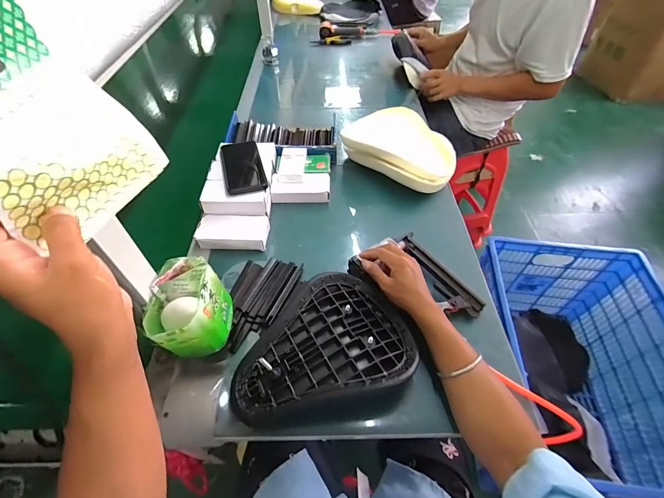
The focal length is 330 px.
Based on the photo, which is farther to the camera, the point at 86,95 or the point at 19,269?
the point at 86,95

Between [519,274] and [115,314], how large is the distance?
126.2 centimetres

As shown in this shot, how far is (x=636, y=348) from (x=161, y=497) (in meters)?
1.375

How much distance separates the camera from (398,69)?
1.093 meters

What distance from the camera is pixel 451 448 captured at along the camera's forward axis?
1.886ft

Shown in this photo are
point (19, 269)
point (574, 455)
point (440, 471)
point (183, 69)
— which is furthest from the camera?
point (183, 69)

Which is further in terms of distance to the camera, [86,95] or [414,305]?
[414,305]

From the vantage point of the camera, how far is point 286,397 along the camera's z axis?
41.1cm

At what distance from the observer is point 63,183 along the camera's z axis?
235mm

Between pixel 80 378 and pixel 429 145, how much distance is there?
0.725m

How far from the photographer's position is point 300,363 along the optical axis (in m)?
0.433

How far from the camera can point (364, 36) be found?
1400mm

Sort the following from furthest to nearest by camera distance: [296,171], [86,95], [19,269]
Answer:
[296,171] → [86,95] → [19,269]

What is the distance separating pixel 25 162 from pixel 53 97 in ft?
0.251

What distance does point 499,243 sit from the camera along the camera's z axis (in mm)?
1092

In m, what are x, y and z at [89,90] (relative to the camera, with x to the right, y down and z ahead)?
(-0.205, -0.134, 0.277)

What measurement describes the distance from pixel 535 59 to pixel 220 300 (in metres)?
1.035

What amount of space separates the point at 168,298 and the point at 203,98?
1.644 meters

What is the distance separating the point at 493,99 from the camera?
3.394ft

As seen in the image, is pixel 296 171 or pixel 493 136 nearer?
pixel 296 171

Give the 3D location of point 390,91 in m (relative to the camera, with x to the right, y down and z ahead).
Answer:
(0.212, -0.572, 1.183)

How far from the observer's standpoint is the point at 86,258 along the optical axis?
0.223 m

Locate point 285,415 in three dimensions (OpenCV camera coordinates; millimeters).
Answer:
(-58, 208, 409)
